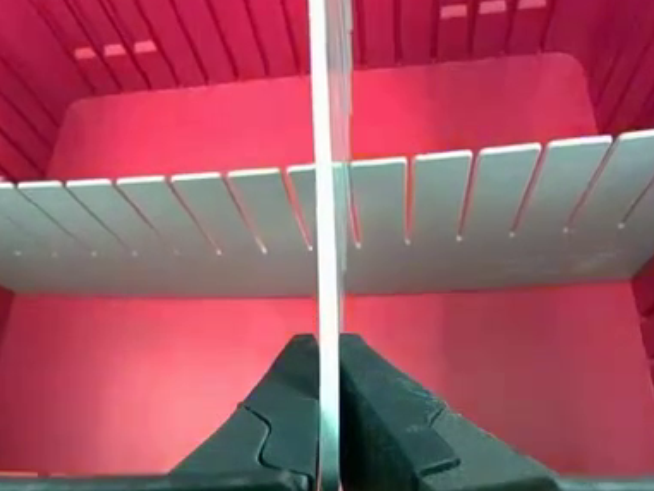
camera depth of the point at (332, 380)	8.4 cm.
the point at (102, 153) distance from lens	54.8 cm.
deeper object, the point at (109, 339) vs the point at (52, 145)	The point at (52, 145).
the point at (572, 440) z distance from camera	39.6 cm.
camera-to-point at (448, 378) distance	42.4 cm.
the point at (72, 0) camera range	47.6 cm.
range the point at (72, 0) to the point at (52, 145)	14.7 cm.
